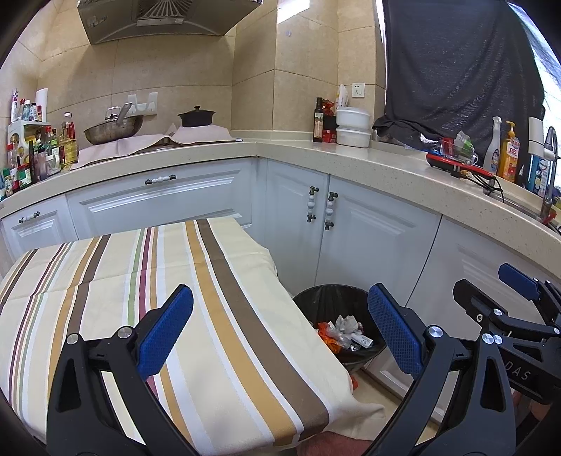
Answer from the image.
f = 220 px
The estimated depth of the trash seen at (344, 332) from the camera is 0.511 m.
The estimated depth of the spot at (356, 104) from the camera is 1.007 m.
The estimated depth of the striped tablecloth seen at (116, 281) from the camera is 0.303 m.
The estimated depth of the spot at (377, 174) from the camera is 0.451 m.
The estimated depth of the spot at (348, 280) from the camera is 0.644 m.
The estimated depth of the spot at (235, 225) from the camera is 0.542 m.
